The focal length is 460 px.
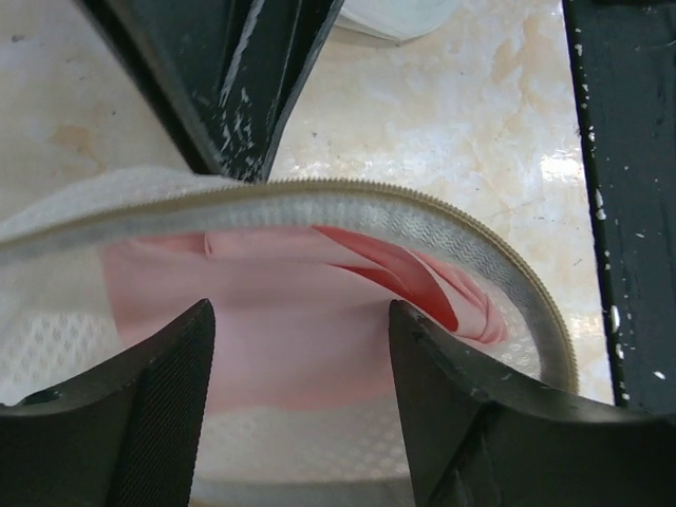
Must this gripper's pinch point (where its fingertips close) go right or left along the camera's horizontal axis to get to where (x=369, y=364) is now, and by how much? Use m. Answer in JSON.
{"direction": "right", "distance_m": 0.025}

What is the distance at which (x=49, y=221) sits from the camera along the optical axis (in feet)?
0.662

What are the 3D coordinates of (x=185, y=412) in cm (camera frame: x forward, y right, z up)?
(10.8, -3.7, -3.9)

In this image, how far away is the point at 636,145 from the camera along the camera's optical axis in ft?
0.917

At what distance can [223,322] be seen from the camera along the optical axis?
7.25 inches

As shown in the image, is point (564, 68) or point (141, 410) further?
point (564, 68)

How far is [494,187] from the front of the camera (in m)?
0.259

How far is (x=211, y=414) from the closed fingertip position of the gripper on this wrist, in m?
0.090

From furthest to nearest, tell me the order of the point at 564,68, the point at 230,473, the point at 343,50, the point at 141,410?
the point at 564,68 > the point at 343,50 > the point at 230,473 > the point at 141,410

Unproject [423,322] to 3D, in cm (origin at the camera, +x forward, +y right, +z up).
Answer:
(12.3, 2.2, -1.8)

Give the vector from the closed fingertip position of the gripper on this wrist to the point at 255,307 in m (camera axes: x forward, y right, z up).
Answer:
(0.032, -0.021, -0.002)

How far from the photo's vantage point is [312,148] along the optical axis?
9.38 inches

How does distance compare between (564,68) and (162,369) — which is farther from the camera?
(564,68)

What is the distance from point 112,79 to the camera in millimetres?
219

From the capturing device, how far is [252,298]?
0.178 m

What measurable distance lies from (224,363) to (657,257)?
249 millimetres

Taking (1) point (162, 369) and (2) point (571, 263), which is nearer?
(1) point (162, 369)

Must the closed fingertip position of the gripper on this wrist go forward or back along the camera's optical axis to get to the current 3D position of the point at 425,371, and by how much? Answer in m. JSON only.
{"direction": "back", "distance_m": 0.042}

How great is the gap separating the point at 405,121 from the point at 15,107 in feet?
0.647

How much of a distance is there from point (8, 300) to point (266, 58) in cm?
16.5

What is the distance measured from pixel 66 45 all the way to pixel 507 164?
24.1 cm

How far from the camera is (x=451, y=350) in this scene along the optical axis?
10.3cm

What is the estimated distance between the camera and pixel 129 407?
7.4 cm

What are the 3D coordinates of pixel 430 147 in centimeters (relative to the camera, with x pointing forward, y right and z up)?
(25.3, 5.0, 5.8)

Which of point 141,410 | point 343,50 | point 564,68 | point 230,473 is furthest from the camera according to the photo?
point 564,68

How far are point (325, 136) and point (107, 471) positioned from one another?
201 millimetres

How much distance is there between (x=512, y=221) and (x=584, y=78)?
10.1 centimetres
